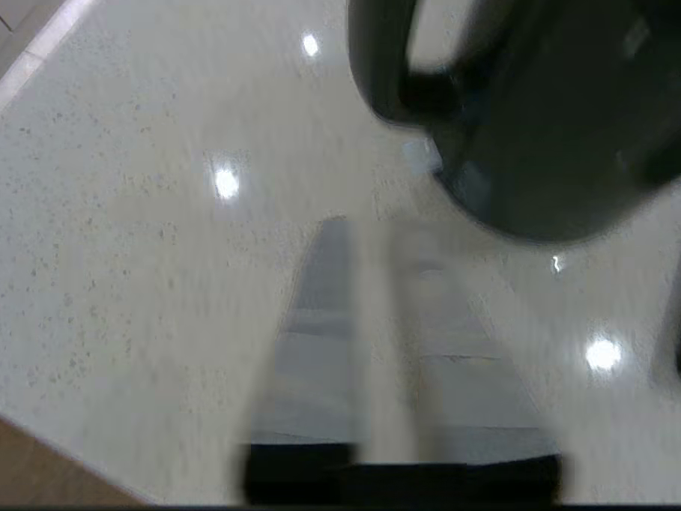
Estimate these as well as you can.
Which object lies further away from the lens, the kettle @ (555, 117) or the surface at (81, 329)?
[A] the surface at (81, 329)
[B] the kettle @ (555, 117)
[A] the surface at (81, 329)

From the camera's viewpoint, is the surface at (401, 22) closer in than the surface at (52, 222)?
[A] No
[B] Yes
[B] Yes

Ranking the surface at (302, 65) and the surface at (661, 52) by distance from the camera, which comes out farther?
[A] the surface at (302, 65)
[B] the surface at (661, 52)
[A] the surface at (302, 65)

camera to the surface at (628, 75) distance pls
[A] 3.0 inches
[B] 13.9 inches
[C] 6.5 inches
[C] 6.5 inches

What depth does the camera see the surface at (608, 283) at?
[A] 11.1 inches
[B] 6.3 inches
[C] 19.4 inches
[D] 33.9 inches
[A] 11.1 inches

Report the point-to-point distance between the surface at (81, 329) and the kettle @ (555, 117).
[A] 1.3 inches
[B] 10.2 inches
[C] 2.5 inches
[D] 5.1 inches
[B] 10.2 inches

